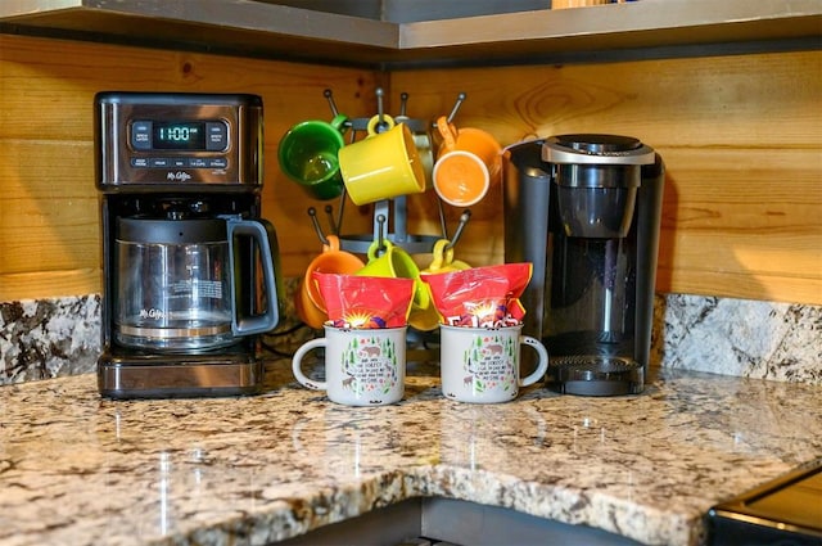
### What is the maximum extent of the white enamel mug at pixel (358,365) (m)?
0.13 metres.

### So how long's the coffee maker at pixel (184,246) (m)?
0.34 metres.

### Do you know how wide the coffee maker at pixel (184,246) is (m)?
0.20 metres.

